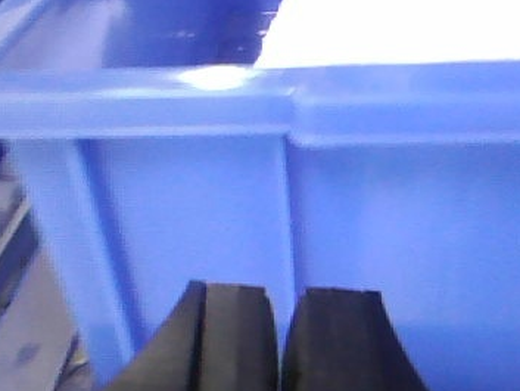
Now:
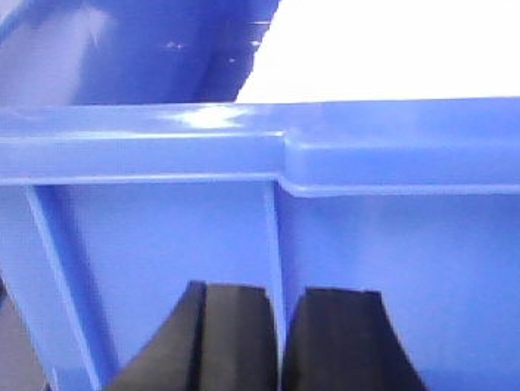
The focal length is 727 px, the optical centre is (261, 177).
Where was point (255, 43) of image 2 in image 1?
[262, 32]
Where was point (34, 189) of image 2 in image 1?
[71, 143]
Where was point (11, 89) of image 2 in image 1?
[46, 60]
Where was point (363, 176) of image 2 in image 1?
[363, 127]
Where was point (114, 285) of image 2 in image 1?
[139, 236]
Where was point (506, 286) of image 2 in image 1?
[491, 236]
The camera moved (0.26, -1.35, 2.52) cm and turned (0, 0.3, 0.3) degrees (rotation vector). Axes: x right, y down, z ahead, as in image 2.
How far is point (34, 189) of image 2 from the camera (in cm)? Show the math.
Same point in image 1: (71, 143)
Lens distortion: small
With the camera's turn undone = (71, 143) rotated by (0, -0.3, -0.3) degrees = (67, 144)
Shift in y = 144 - 189 = -45 px
Pixels from centre = 144 - 177 = -33 px
Depth = (focal length * move down - pixels from centre * move ahead) / shift = (727 * (-1.35) - (-33) * 2.52) / (-45) = (-981.45 - (-83.16)) / (-45) = -898.29 / (-45) = 20.0 cm
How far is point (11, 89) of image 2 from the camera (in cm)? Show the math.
Same point in image 1: (46, 60)
Lens distortion: small
With the camera's turn undone = (46, 60) rotated by (0, -0.3, -0.3) degrees = (41, 61)
Shift in x = 41 - 11 = 30 px
Pixels from centre = 41 - 261 = -220 px
Depth = (focal length * move right - pixels from centre * move ahead) / shift = (727 * 0.26 - (-220) * 2.52) / 30 = (189.02 - (-554.4)) / 30 = 743.42 / 30 = 24.8 cm
